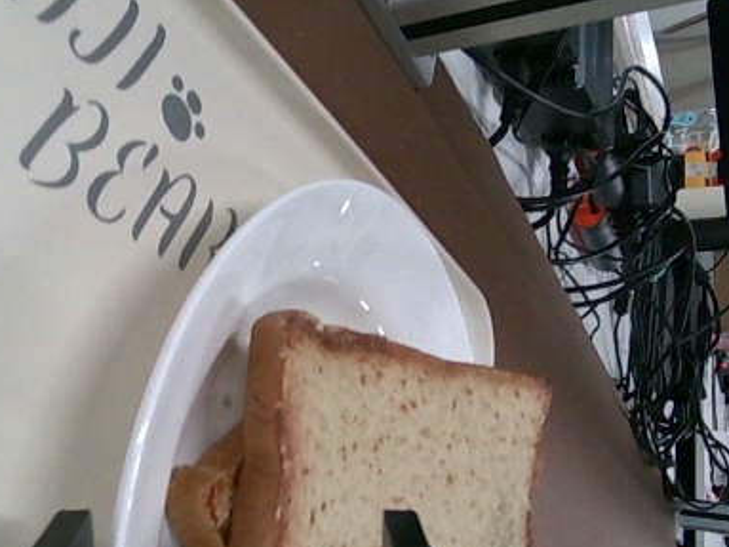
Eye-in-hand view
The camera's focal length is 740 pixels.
> How do the surface at (164, 269) and the white plate at (316, 258) compare, which is closer to the camera?
surface at (164, 269)
> At what distance from the camera does the surface at (195, 214) appear in inches? Round it. Number only.
9
> For this photo, is the surface at (290, 79) or the surface at (701, 338) closer to the camera?
surface at (290, 79)
> Can you measure the surface at (181, 235) to the white plate at (316, 258) in inches? Round it. Number only.
2
